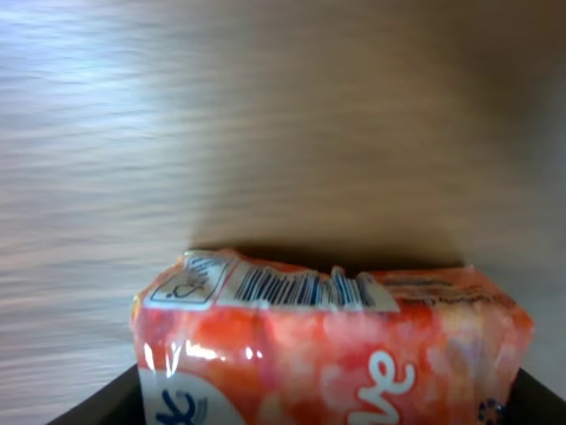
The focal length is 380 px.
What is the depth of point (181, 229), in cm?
8.7
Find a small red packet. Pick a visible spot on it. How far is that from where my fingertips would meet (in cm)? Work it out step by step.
Where the fingertips would meet: at (324, 348), depth ≈ 9.5 cm
Small red packet: at (276, 342), depth ≈ 6.2 cm
Forward = object depth − fingertip depth = 6.2 − 9.5 = -3.3 cm
Right of the fingertips ≈ -0.7 cm
Down from the fingertips ≈ -1.3 cm
Straight-line distance = √(forward² + right² + down²) = √((-3.3)² + (-0.7)² + (-1.3)²) = 3.6 cm
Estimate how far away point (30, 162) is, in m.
0.082
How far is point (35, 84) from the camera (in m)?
0.076
